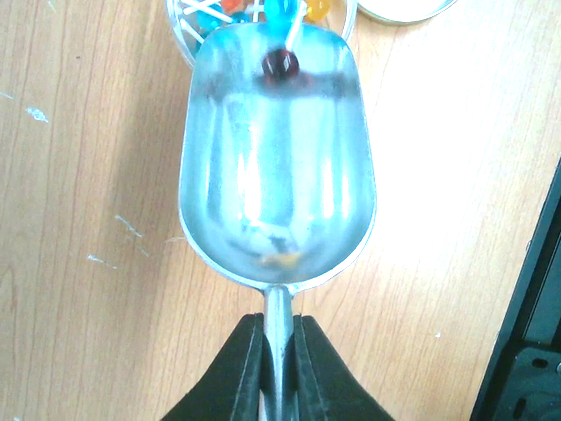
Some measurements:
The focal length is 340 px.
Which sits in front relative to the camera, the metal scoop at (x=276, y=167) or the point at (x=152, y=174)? I'd say the metal scoop at (x=276, y=167).
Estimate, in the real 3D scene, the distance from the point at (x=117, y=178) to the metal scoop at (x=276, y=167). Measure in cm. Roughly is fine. I get 15 cm.
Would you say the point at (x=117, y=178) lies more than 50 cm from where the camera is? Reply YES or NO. NO
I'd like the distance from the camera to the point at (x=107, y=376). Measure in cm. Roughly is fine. 23 cm.
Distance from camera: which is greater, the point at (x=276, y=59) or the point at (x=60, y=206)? The point at (x=60, y=206) is the farther one.
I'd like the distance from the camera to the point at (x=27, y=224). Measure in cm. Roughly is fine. 21 cm, roughly.
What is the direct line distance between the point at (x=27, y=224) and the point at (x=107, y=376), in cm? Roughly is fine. It comes to 11 cm.
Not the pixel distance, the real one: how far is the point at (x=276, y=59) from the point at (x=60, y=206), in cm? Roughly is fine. They're about 17 cm apart.
